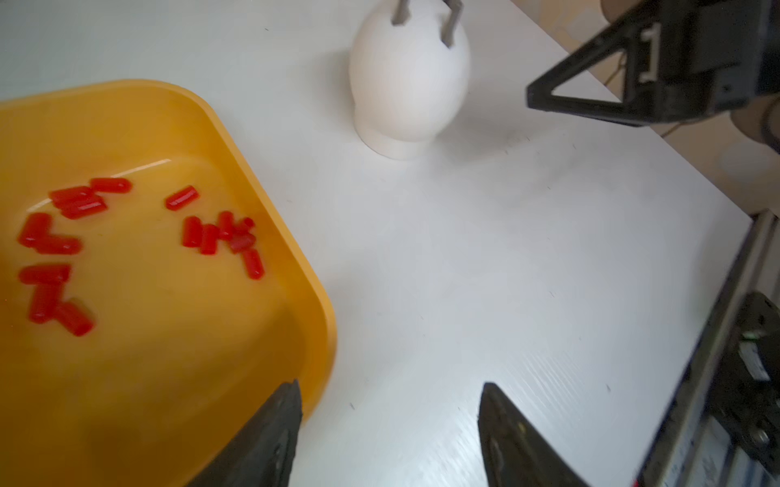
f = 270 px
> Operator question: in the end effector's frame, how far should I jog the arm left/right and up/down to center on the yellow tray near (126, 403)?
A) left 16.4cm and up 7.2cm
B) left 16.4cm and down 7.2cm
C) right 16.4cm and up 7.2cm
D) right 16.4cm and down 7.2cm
B
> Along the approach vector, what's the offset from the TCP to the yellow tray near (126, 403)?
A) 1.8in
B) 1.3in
A
